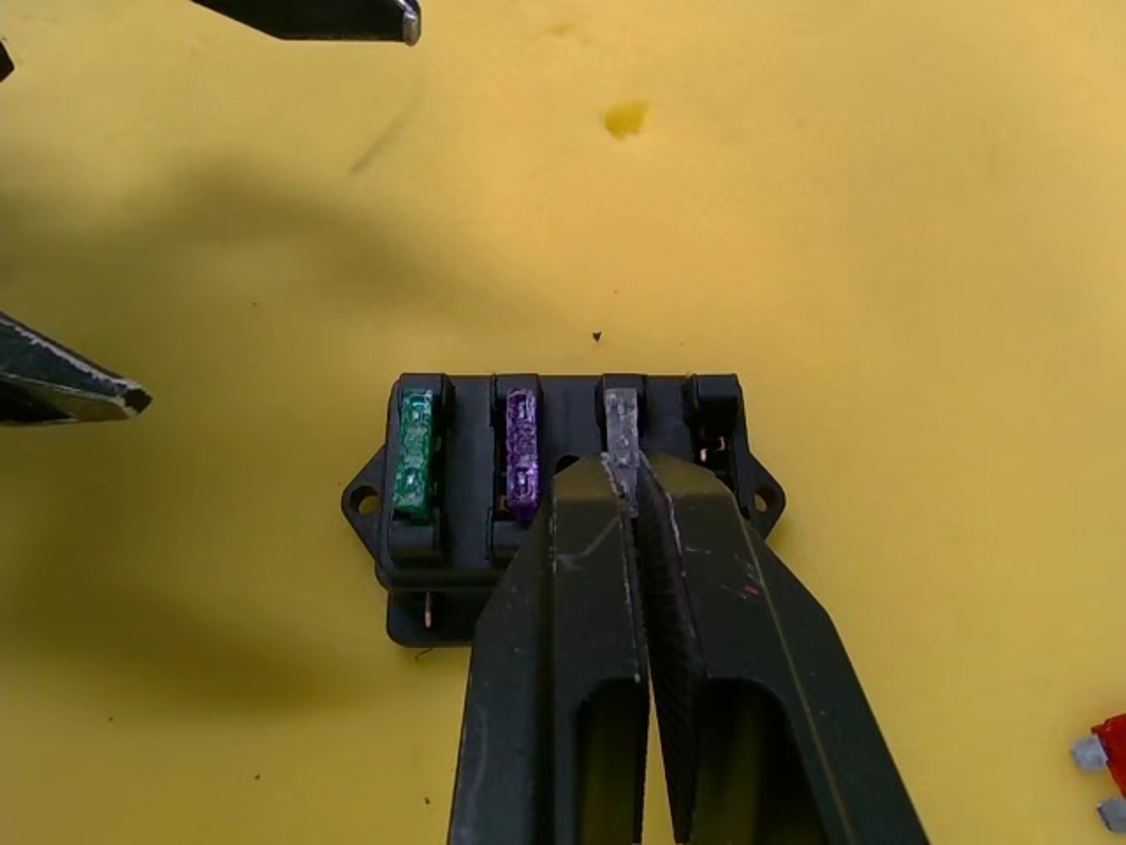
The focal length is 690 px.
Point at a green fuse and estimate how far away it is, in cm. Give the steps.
Pixel: (416, 409)
Edges: (411, 518), (417, 390)
Size in the image = sqrt((417 - 411)^2 + (518 - 390)^2) = 128 px
Physical size ≈ 2.2 cm
Depth = focal length * physical size / size in the image = 690 * 2.2 / 128 = 11.9 cm
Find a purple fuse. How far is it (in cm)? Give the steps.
Pixel: (521, 479)
Edges: (522, 389), (522, 523)
Size in the image = 523 - 389 = 134 px
Physical size ≈ 2.4 cm
Depth = focal length * physical size / size in the image = 690 * 2.4 / 134 = 12.4 cm
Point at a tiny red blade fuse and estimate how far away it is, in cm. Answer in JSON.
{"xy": [1096, 752], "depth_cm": 12.0}
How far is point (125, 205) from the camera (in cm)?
15.9
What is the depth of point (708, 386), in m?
0.13
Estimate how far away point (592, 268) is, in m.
0.16
